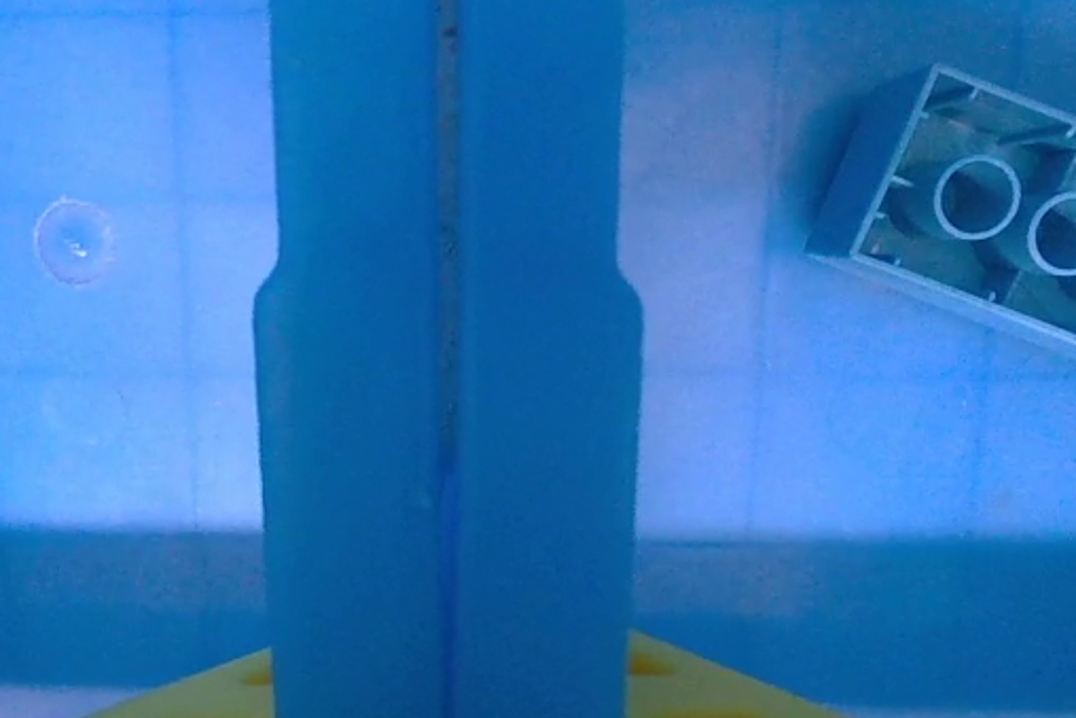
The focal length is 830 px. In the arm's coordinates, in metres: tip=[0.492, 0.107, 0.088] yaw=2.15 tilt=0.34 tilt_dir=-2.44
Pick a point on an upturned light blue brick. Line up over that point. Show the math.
Upturned light blue brick: pixel (994, 238)
Going straight down, the gripper lands at: (460, 501)
Offset right in the picture ~ 0.087 m
Offset up in the picture ~ 0.049 m
Picture right, in the arm's axes = (cos(yaw), sin(yaw)) = (cos(2.15), sin(2.15)) = (-0.547, 0.837)
Picture up, in the arm's axes = (-sin(yaw), cos(yaw)) = (-0.837, -0.547)
Move = offset right * picture right + offset up * picture up = 0.087 * (-0.547, 0.837) + 0.049 * (-0.837, -0.547) = (-0.089, 0.046) m
Goal = tip + move = (0.492, 0.107) + (-0.089, 0.046) = (0.403, 0.153) m
Length of the move = sqrt((-0.089)**2 + 0.046**2) = 0.100 m
Already lined up (within 0.02 m)? 0.100 >= 0.02, so no
